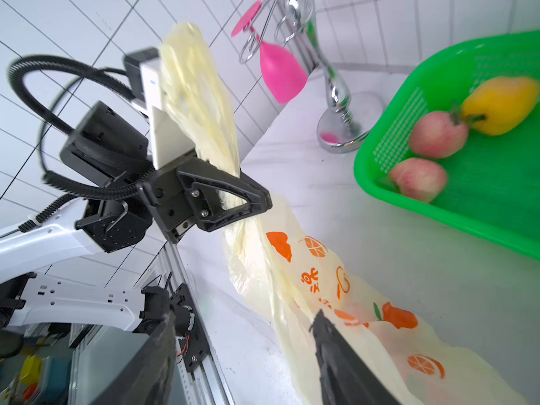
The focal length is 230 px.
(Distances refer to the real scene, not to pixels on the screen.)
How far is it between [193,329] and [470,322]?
1.666 ft

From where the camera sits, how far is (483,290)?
1.064 ft

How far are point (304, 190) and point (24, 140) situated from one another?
65.1 cm

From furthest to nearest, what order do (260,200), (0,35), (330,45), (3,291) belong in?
(330,45)
(0,35)
(3,291)
(260,200)

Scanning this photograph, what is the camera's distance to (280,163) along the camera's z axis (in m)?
0.634

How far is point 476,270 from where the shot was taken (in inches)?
13.26

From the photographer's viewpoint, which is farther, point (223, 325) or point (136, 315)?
point (223, 325)

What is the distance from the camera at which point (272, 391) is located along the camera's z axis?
385 millimetres

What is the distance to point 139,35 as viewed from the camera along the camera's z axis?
491mm

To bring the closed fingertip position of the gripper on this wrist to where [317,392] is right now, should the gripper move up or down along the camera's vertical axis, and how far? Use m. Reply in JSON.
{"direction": "down", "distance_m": 0.060}

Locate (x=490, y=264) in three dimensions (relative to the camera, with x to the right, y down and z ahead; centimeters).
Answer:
(28.4, 7.5, 33.3)

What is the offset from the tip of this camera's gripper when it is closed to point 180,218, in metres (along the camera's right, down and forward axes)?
(-0.074, -0.036, 0.108)

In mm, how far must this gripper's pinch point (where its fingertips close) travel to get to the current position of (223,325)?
460

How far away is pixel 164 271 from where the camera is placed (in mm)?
701

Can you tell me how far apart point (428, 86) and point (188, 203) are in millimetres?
437

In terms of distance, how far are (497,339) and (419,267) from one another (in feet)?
0.330

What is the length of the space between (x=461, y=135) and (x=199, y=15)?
59.5 centimetres

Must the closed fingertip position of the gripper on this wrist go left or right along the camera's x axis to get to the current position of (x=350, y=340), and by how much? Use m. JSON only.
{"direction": "right", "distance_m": 0.067}

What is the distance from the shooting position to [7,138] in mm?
431

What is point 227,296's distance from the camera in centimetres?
52.7

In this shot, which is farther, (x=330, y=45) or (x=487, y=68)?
(x=330, y=45)

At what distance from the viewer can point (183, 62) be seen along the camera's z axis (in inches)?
5.32

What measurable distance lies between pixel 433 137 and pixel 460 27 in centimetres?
20.4

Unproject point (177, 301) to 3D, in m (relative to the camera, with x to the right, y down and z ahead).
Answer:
(-0.256, 0.252, 0.593)

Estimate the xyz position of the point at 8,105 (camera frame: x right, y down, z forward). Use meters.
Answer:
(-0.552, -0.192, 0.412)

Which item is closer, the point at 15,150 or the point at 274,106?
the point at 15,150

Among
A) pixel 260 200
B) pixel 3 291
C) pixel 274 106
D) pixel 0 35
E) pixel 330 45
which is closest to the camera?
pixel 260 200
